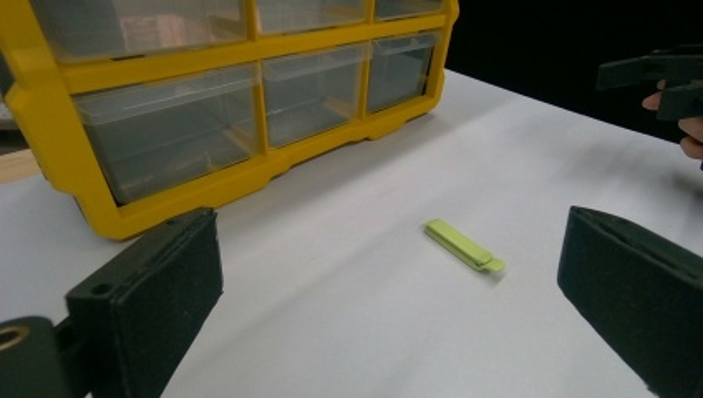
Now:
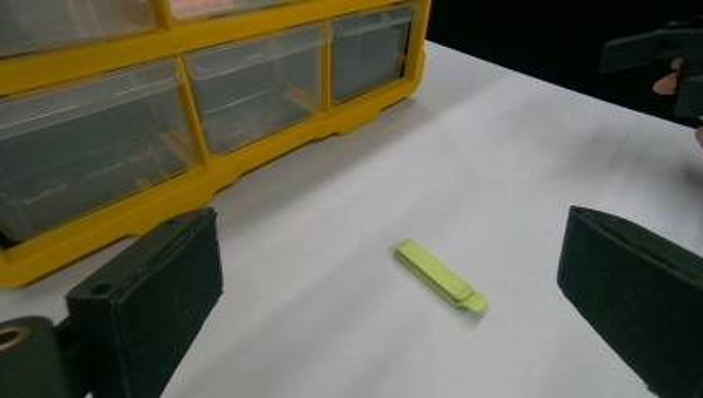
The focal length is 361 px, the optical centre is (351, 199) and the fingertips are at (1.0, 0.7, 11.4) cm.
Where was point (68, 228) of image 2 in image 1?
[159, 196]
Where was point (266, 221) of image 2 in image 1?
[314, 203]
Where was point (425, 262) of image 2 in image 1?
[452, 235]
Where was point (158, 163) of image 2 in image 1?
[224, 152]
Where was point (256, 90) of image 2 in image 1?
[299, 100]
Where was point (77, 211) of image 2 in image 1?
[165, 184]
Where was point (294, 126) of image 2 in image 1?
[334, 129]
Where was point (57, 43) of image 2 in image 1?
[175, 47]
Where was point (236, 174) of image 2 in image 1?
[288, 165]
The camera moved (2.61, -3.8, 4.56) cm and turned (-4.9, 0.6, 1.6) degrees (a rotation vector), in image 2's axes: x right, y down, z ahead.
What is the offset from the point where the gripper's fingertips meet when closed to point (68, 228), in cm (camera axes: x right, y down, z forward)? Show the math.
In image 1: (159, 196)
Lens distortion: small
Corrected for the turn = (159, 196) rotated by (4.9, -0.6, -1.6) degrees = (153, 170)
Shift in x = 153 - 68 = 85 px
Pixels from centre = 153 - 351 = -198 px
Depth = (focal length * move right - pixels from centre * move ahead) / shift = (361 * 2.61 - (-198) * 4.56) / 85 = (942.21 - (-902.88)) / 85 = 1845.09 / 85 = 21.7 cm
Right of the camera ≈ -17.2 cm
Down from the camera ≈ 1.7 cm
From the fingertips = (right, down, depth) - fingertips = (-17.2, 1.7, 21.7) - (1.0, 0.7, 11.4) = (-18.2, 1.0, 10.3) cm
Would closing now pinch that exact spot? no
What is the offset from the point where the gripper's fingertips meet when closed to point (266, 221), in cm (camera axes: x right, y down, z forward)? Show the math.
In image 1: (314, 203)
Lens distortion: small
Corrected for the turn = (314, 203) rotated by (4.9, -0.6, -1.6) degrees = (310, 173)
Shift in y = 173 - 221 = -48 px
Pixels from centre = 173 - 199 = -26 px
Depth = (focal length * move down - pixels from centre * move ahead) / shift = (361 * (-3.8) - (-26) * 4.56) / (-48) = (-1371.8 - (-118.56)) / (-48) = -1253.24 / (-48) = 26.1 cm
Right of the camera = (x - centre x) * depth / focal length = (266 - 351) * 26.1 / 361 = -6.1 cm
Down from the camera = (y - centre y) * depth / focal length = (221 - 199) * 26.1 / 361 = 1.6 cm
From the fingertips = (right, down, depth) - fingertips = (-6.1, 1.6, 26.1) - (1.0, 0.7, 11.4) = (-7.1, 0.9, 14.7) cm
Would closing now pinch that exact spot? no
